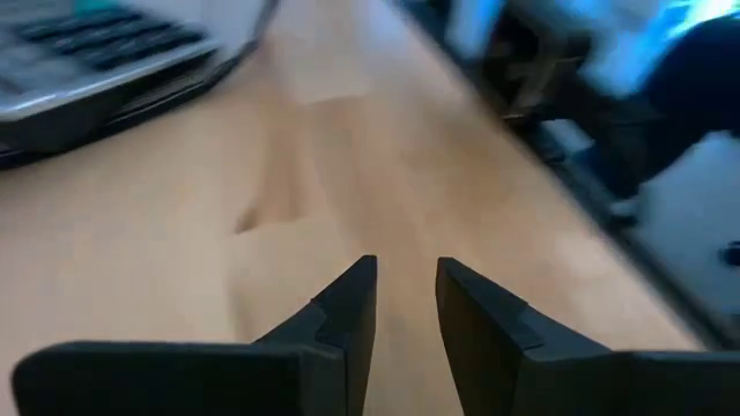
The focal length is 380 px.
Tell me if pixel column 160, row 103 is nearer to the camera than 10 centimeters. nope
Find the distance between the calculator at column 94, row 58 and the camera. Close to 17.4 centimeters.
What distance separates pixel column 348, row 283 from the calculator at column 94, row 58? Estimated: 17.9 centimeters.
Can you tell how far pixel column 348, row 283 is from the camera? Depth: 8.4 centimeters.
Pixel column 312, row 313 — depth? It's 6.9 centimeters away.
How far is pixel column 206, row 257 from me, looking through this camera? Somewhere near 13.7 centimeters.
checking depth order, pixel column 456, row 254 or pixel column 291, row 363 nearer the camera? Should be pixel column 291, row 363.
